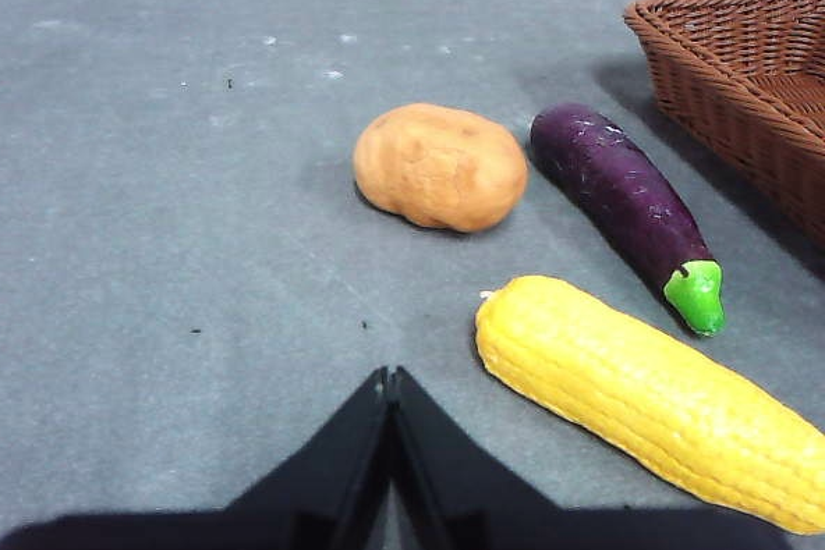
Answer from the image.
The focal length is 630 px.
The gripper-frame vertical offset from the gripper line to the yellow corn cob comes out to 4.3 cm down.
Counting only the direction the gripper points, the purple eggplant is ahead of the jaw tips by 18.7 cm.
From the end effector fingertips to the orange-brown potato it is 18.3 cm.
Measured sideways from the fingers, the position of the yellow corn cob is 8.7 cm right.
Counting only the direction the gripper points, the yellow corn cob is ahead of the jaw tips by 6.7 cm.
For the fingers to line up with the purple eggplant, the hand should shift 11.7 cm right.
